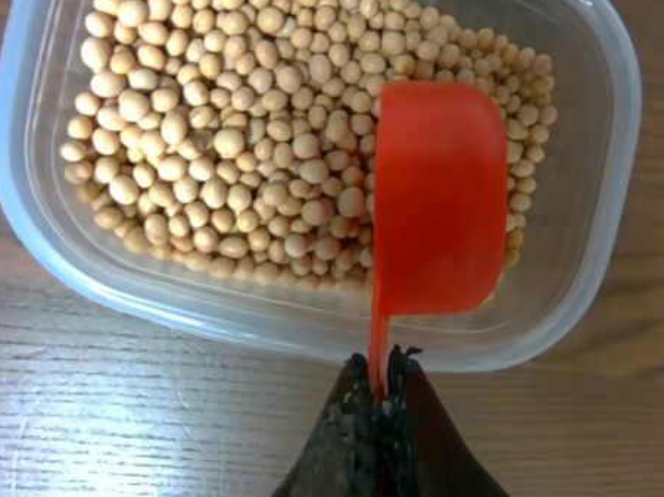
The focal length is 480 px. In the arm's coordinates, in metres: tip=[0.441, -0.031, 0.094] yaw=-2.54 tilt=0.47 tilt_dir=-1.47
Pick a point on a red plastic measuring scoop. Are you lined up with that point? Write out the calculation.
Red plastic measuring scoop: at (440, 172)
Spot straight below the gripper: (334, 353)
Error right in the image ≈ 0.017 m
Error up in the image ≈ 0.046 m
Image right, in the arm's axes = (cos(yaw), sin(yaw)) = (cos(-2.54), sin(-2.54)) = (-0.824, -0.566)
Image up, in the arm's axes = (-sin(yaw), cos(yaw)) = (0.566, -0.824)
Move = error right × image right + error up × image up = 0.017 × (-0.824, -0.566) + 0.046 × (0.566, -0.824) = (0.012, -0.048) m
New position = tip + move = (0.441, -0.031) + (0.012, -0.048) = (0.453, -0.079) m
Distance to move = √(0.012² + (-0.048)²) = 0.049 m
Lined up (within 0.02 m)? 0.049 ≥ 0.02, so no
